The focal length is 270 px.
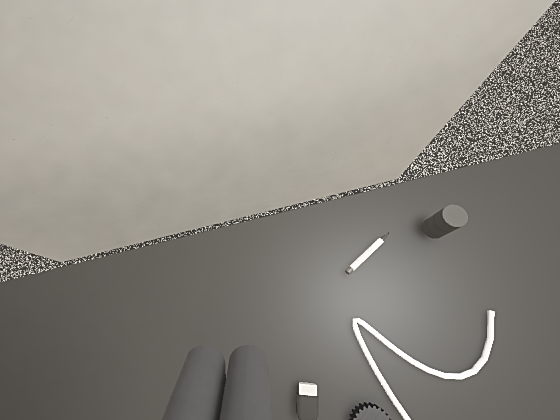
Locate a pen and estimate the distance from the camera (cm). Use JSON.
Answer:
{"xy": [365, 254], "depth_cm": 38.5}

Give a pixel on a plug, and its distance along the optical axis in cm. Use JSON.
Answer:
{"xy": [307, 402], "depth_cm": 29.9}

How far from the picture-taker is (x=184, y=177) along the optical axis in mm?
716

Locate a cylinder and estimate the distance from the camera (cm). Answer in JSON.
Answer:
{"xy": [445, 221], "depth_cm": 36.7}

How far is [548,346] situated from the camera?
358 mm

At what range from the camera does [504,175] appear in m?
0.456

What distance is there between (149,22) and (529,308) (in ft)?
2.064

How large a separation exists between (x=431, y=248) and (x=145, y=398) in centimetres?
42.9

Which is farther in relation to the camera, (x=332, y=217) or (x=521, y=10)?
(x=521, y=10)

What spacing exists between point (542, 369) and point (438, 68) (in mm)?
579

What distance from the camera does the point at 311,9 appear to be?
1.453 ft

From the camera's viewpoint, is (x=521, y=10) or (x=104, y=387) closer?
(x=104, y=387)

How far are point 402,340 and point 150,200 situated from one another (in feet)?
2.310

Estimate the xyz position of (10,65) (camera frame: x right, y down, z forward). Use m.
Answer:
(-0.376, -0.199, 0.361)

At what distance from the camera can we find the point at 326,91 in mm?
604

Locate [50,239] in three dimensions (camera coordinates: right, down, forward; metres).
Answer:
(-0.732, 0.096, 0.788)

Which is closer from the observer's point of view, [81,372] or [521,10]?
[81,372]

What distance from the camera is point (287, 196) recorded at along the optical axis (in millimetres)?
1015

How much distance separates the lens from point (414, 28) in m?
0.537

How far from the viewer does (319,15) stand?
1.494 feet
